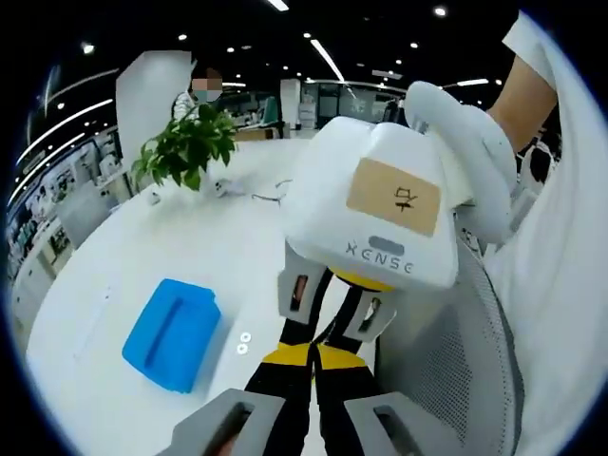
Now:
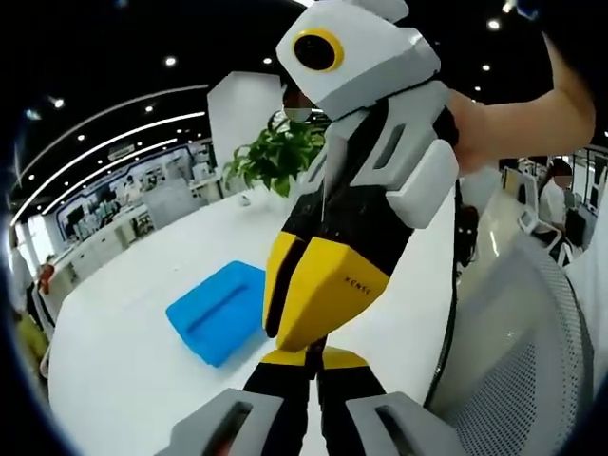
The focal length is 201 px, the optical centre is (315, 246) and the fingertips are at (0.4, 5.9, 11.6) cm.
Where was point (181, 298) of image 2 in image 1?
[130, 335]
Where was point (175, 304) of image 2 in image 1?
[127, 343]
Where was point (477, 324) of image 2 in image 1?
[406, 300]
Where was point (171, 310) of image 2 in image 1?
[126, 350]
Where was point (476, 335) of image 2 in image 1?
[407, 309]
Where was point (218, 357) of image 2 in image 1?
[186, 382]
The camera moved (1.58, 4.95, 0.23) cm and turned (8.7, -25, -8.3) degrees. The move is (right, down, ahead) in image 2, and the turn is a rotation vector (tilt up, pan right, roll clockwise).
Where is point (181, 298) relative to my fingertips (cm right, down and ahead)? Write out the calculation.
Same point in image 1: (130, 335)
Lens distortion: too large to triangulate
Depth ~ 26.5 cm
Right of the camera ~ -21.7 cm
Down from the camera ~ 8.5 cm
Offset = (right, down, depth) - fingertips = (-21.7, 8.5, 26.5) - (0.4, 5.9, 11.6) = (-22.1, 2.6, 14.9) cm
Between the fingers? no
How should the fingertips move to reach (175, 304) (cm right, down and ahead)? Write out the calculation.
Same point in image 1: (127, 343)
Lens distortion: too large to triangulate
Depth ~ 25.3 cm
Right of the camera ~ -22.3 cm
Down from the camera ~ 9.2 cm
Offset = (right, down, depth) - fingertips = (-22.3, 9.2, 25.3) - (0.4, 5.9, 11.6) = (-22.7, 3.3, 13.7) cm
Between the fingers? no
